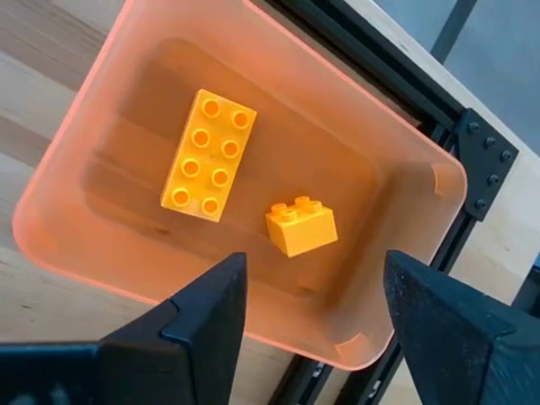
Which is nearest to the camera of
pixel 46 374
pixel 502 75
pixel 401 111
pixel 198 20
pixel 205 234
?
pixel 46 374

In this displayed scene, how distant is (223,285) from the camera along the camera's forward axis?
0.266ft

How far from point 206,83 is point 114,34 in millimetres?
79

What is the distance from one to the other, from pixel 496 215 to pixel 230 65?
0.823 feet

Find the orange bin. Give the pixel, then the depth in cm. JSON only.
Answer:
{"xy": [70, 241], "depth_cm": 16.5}

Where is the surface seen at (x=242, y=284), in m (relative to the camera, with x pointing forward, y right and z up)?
(0.092, -0.007, -0.021)

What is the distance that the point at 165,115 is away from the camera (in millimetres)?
203

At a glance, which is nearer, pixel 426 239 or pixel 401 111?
pixel 426 239

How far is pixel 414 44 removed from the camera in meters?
0.243

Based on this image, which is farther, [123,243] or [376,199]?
[376,199]

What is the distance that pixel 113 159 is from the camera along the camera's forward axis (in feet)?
0.652

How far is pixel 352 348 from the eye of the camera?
0.681 ft

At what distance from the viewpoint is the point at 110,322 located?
0.218 m

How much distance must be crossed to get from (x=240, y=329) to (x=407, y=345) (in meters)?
0.042

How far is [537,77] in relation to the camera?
4.687 feet

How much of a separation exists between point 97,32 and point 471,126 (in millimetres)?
235

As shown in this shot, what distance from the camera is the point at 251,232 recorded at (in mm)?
233

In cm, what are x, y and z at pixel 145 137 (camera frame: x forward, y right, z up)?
(20.2, -6.8, 3.5)
